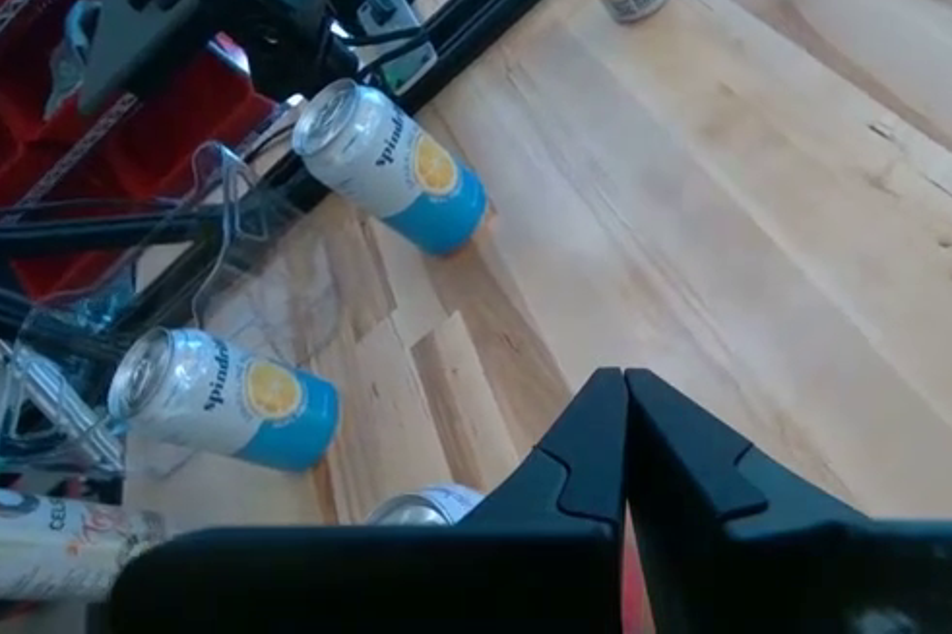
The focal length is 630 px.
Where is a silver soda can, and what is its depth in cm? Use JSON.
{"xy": [30, 547], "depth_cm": 36.1}
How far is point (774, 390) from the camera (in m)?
0.291
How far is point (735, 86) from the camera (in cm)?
38.1
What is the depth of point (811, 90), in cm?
35.1
